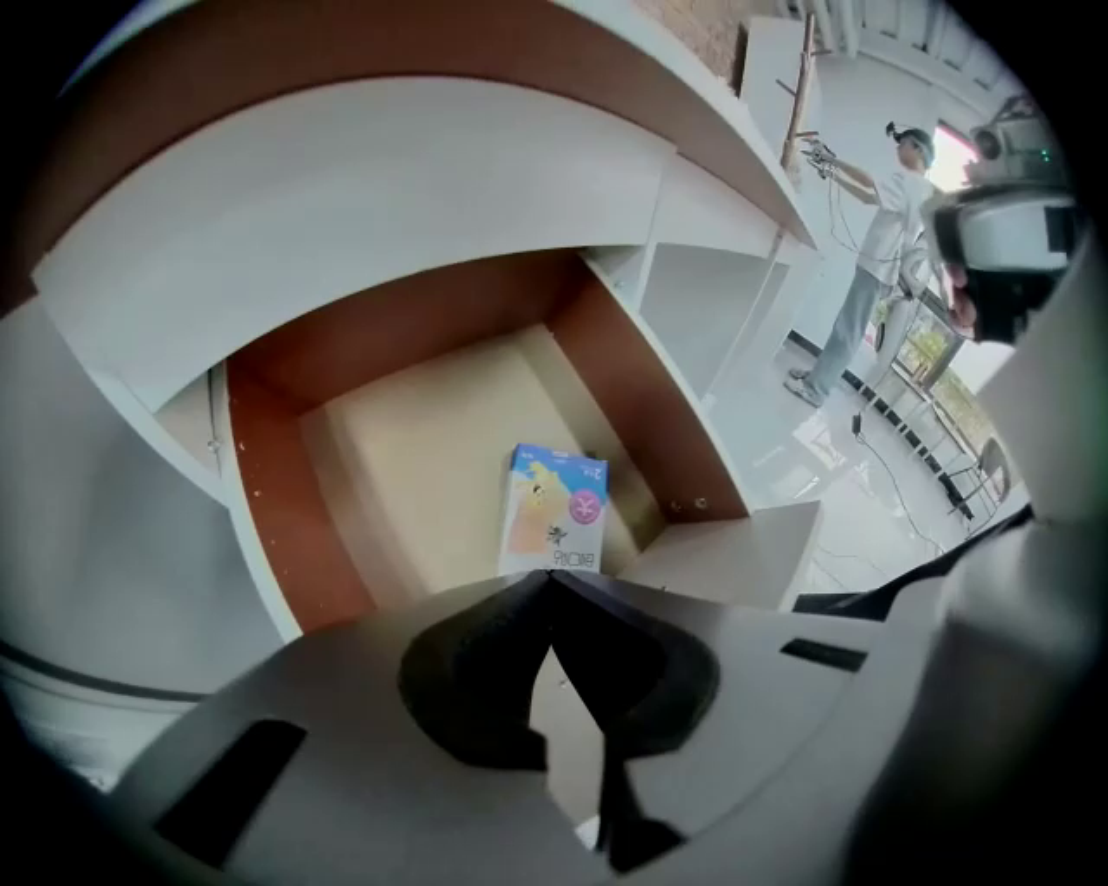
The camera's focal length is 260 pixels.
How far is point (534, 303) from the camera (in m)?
0.246
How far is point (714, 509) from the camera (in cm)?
20.9
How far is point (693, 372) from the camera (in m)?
0.695
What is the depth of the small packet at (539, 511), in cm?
22.2
